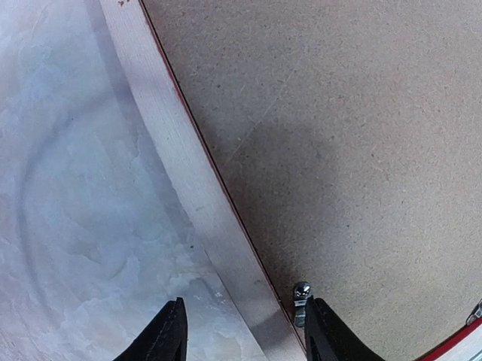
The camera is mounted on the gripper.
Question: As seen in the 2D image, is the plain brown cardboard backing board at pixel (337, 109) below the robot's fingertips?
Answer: no

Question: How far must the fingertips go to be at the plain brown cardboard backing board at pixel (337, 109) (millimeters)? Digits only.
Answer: 86

